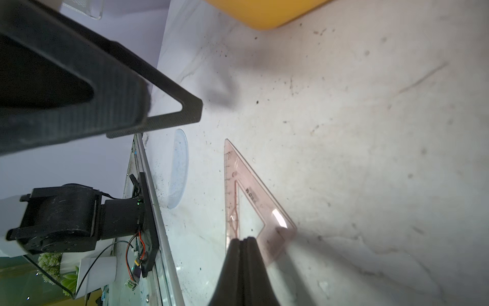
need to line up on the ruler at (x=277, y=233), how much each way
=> Right by 2.0 centimeters; up by 0.3 centimeters
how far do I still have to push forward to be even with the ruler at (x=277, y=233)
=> 0.7 centimeters
